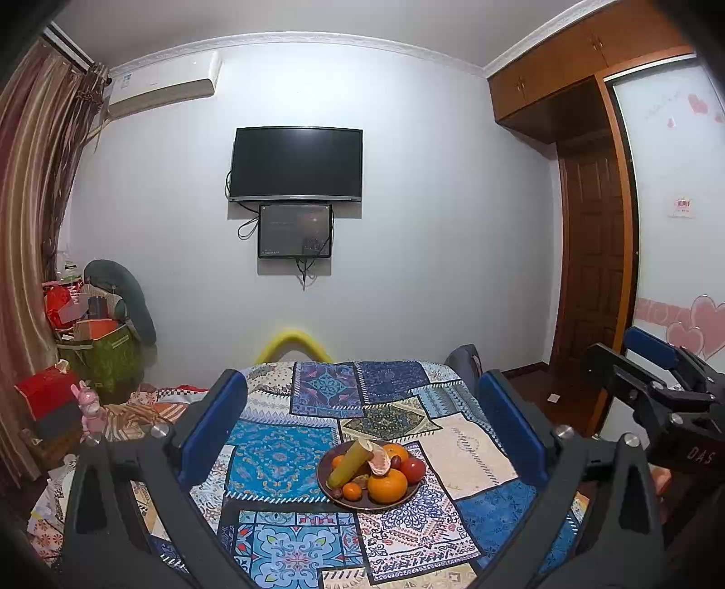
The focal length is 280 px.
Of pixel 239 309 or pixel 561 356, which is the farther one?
pixel 561 356

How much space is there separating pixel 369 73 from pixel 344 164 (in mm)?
745

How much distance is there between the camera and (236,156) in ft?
4.196

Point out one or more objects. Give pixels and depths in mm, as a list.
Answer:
- brown plate [368,502]: 378 mm
- big orange [388,486]: 371 mm
- yellow-green banana [350,462]: 409 mm
- red tomato [413,469]: 414 mm
- peeled citrus [379,459]: 419 mm

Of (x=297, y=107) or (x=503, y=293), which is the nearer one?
(x=297, y=107)

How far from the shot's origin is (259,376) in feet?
2.578

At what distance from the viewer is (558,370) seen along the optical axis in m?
1.896

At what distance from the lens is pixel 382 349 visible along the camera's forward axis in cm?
170.2

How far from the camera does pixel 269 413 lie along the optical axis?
63.2cm

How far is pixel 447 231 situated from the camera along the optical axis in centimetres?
169.1

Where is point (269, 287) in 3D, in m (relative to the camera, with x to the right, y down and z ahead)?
(-0.530, -0.030, 1.494)

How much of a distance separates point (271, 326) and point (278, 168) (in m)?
0.883

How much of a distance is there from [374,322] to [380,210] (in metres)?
0.666

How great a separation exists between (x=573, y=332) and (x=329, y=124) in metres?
2.331

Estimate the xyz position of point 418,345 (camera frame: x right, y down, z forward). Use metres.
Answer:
(0.349, 0.339, 1.756)

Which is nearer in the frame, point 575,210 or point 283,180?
point 283,180

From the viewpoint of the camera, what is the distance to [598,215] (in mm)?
1469

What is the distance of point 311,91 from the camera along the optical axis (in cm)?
136.4
